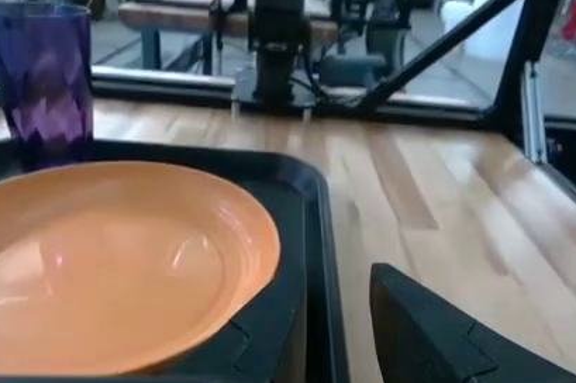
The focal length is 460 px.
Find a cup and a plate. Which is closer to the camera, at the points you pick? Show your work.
Cup: pixel (35, 68), depth ≈ 38.4 cm
Plate: pixel (61, 280), depth ≈ 32.1 cm
Depths: 32.1 < 38.4
Answer: plate
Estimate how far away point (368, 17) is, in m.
1.878
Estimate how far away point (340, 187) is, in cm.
50.3
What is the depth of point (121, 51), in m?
3.936
